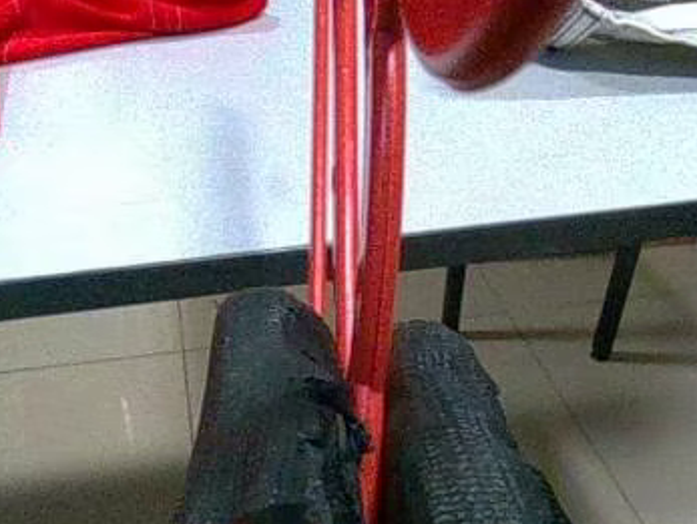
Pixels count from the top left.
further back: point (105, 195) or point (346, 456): point (105, 195)
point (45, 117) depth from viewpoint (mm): 363
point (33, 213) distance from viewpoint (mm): 295
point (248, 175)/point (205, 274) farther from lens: point (248, 175)
